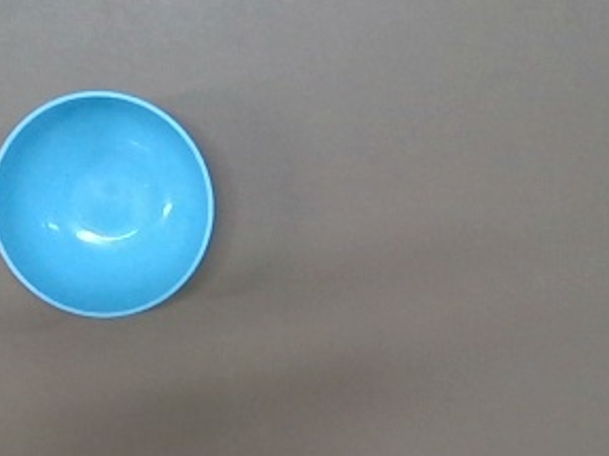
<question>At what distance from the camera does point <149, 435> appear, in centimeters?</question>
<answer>It's roughly 56.3 cm from the lens.</answer>
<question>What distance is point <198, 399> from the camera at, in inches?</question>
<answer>Around 22.2 in.</answer>
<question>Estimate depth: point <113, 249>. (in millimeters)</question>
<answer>Maybe 524 mm.</answer>
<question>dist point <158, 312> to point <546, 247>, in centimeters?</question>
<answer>roughly 26.5 cm</answer>
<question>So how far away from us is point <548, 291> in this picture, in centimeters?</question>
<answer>58.4 cm.</answer>
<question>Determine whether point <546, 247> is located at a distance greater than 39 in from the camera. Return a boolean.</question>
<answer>False</answer>
